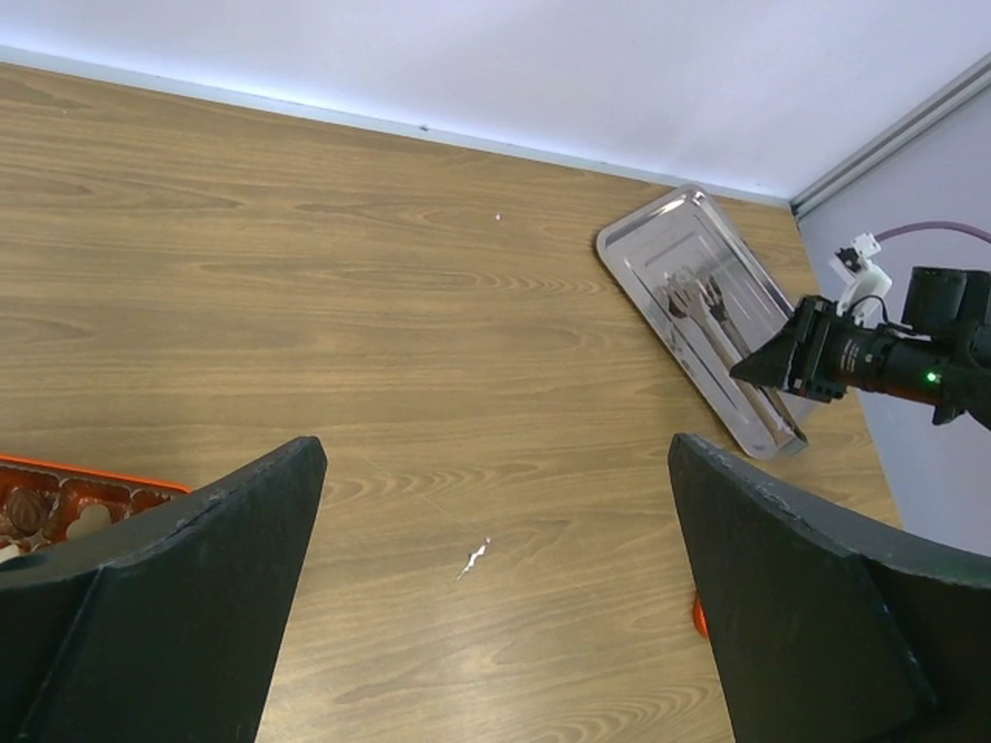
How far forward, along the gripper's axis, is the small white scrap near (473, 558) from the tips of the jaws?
13.7 cm

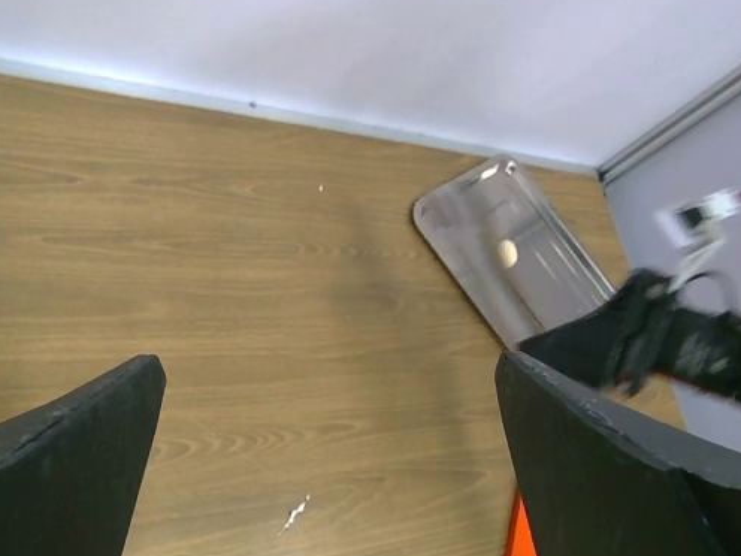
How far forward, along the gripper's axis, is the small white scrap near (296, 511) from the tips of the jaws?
11.3 cm

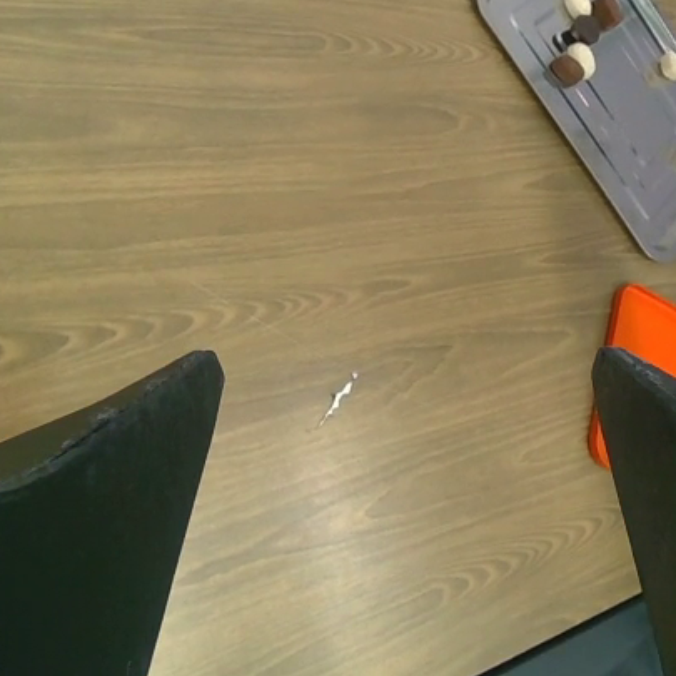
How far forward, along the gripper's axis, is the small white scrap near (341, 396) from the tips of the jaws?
16.6 cm

